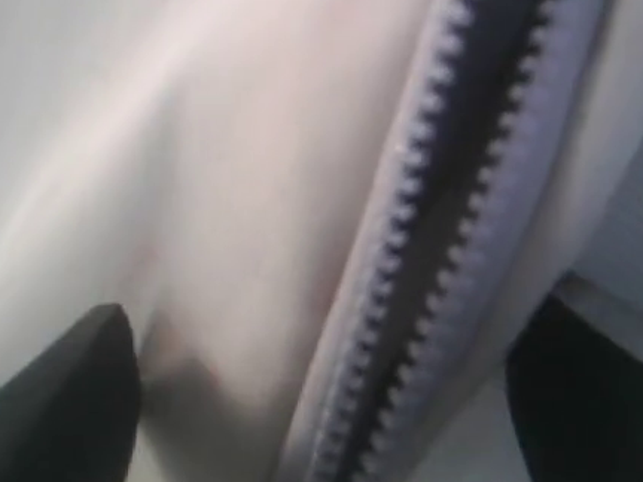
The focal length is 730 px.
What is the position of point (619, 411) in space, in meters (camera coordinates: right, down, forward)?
(0.033, 0.019, 0.084)

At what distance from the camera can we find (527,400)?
102 mm

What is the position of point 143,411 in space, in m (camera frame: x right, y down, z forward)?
(-0.028, 0.027, 0.117)

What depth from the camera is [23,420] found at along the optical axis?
8.5 cm

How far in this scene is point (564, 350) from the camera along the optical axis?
9.7 cm

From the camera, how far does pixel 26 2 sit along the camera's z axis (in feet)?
0.591

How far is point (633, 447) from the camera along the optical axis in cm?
7.8

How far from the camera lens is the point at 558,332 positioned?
101 millimetres

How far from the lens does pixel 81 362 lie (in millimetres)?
98

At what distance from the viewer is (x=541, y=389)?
0.098m

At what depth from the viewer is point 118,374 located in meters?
0.102

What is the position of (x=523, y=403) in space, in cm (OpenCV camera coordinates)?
(2.8, 2.2, 10.5)
